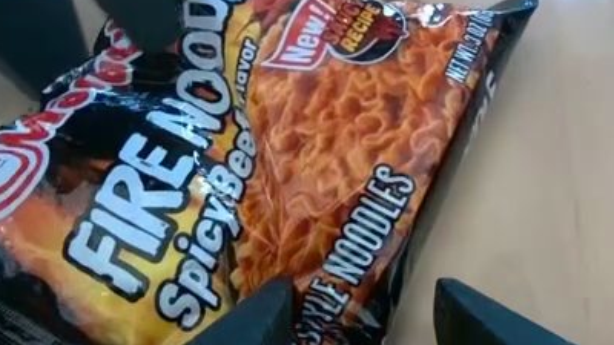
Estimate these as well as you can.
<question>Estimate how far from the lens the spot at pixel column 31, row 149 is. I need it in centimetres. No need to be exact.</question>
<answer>10</answer>
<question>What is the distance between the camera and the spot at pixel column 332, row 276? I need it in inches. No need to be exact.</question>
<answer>4</answer>
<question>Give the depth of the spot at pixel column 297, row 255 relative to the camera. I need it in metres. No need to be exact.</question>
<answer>0.11</answer>
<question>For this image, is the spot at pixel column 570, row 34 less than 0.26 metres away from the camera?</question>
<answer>yes</answer>
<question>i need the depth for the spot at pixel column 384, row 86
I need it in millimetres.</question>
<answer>121</answer>
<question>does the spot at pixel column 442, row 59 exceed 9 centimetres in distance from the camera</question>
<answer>yes</answer>
